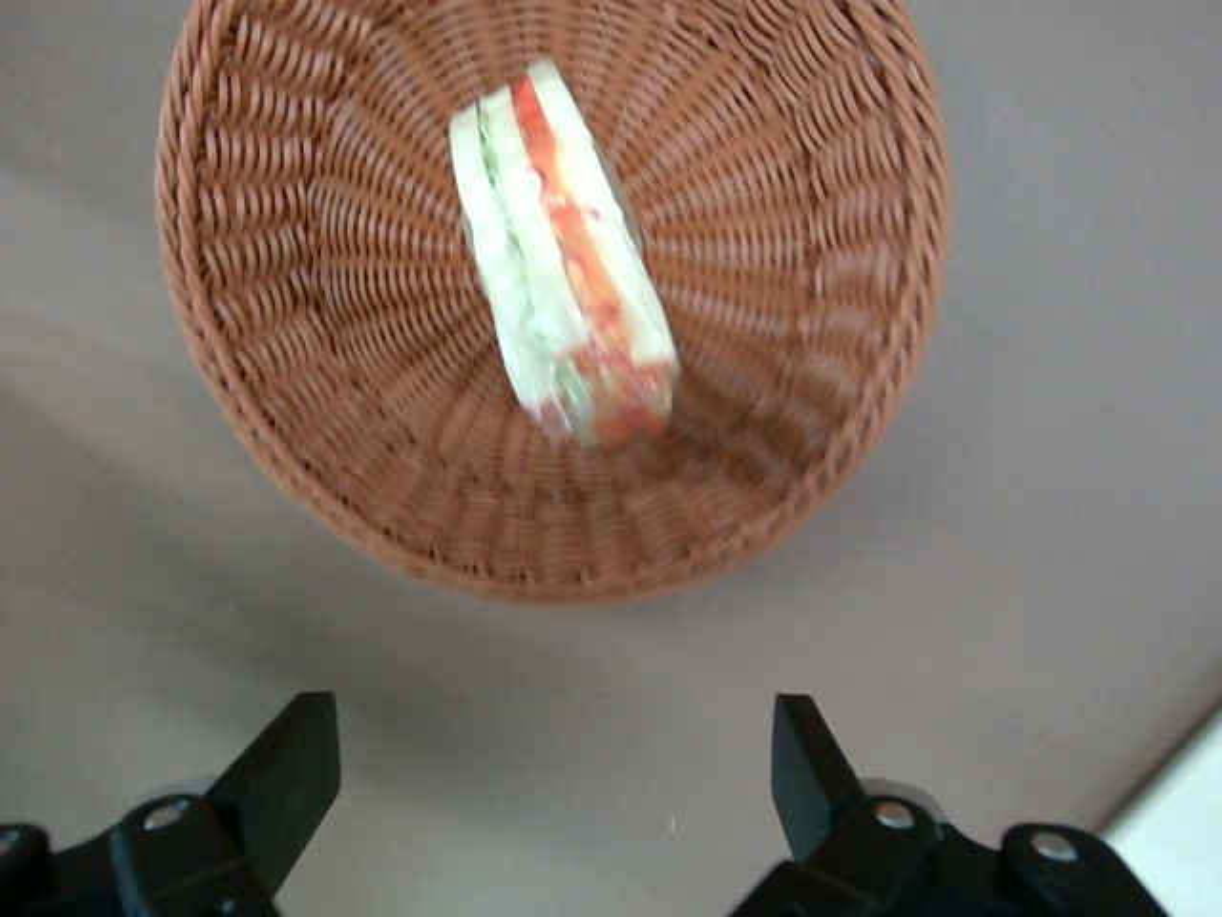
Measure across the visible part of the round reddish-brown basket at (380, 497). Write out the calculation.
Physical span ≈ 28.9 cm
Edges: (174, 301), (934, 301)
Span in the image = 934 − 174 = 760 px
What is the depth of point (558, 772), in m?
0.417
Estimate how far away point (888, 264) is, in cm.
27.7
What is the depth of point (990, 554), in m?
0.356
